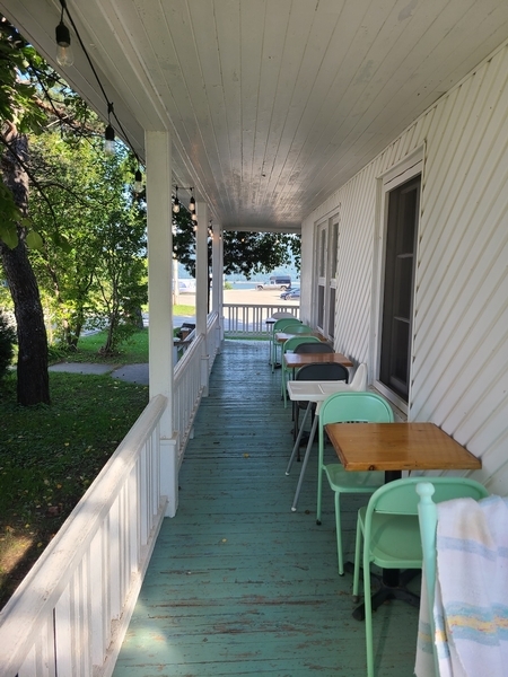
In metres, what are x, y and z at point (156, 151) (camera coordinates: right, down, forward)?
(-0.57, -1.08, 2.69)

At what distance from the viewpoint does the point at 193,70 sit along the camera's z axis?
2.14 m

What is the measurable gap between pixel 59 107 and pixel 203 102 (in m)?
4.26

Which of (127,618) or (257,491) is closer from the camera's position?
(127,618)

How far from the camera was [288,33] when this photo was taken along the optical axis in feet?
5.88

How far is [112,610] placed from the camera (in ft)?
5.86

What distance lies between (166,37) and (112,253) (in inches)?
278

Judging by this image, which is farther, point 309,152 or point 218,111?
point 309,152

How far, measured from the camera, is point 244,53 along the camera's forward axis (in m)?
1.97

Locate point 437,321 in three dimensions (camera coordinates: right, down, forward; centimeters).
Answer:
(100, -10, 253)

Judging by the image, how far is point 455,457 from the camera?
6.64ft

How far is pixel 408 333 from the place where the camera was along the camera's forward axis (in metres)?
3.31

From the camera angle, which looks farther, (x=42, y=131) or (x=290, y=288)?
(x=290, y=288)

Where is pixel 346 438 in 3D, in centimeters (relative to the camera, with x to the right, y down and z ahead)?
(45, 48, 225)

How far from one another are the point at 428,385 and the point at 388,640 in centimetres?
129

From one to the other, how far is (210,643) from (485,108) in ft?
8.36

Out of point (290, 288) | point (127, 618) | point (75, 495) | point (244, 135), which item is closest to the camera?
point (127, 618)

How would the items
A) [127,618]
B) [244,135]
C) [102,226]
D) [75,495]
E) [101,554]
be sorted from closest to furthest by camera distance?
[101,554] → [127,618] → [244,135] → [75,495] → [102,226]

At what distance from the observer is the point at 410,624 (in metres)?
2.00

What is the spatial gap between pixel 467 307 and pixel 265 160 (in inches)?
91.2

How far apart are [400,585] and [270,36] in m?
2.46

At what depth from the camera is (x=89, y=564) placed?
1.43 meters

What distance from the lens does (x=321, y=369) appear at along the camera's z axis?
3.88 metres
